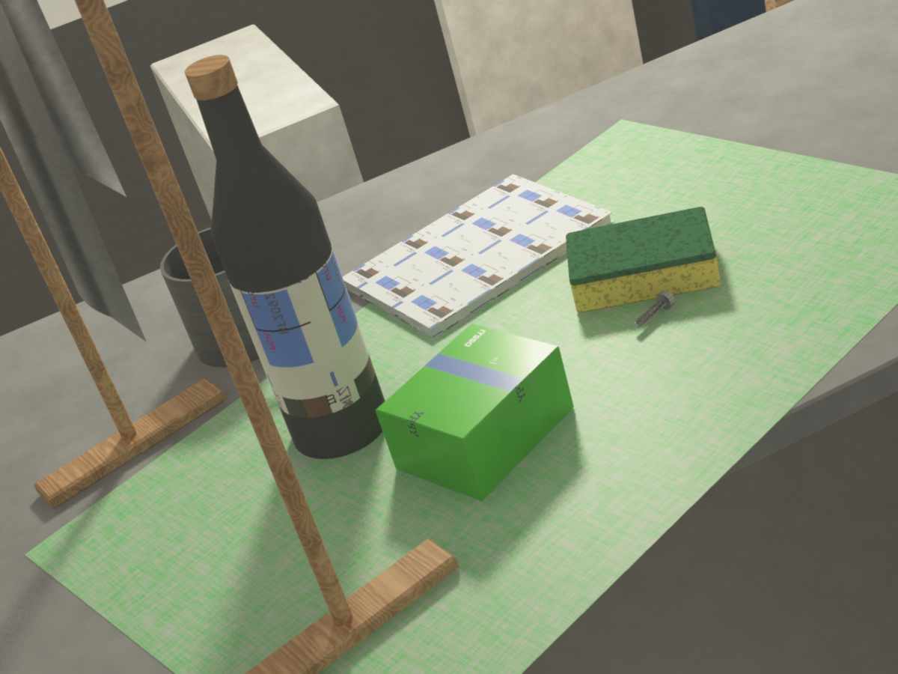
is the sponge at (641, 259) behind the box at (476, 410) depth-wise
yep
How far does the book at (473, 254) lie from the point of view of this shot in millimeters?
The book at (473, 254) sits 1182 mm from the camera.
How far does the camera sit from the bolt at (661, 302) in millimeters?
From the lens, the bolt at (661, 302) is about 1054 mm away.
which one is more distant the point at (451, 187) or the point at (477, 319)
Seen from the camera, of the point at (451, 187) and the point at (477, 319) the further one is the point at (451, 187).
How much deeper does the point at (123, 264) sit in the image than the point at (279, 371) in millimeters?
The extra depth of the point at (123, 264) over the point at (279, 371) is 2467 mm.
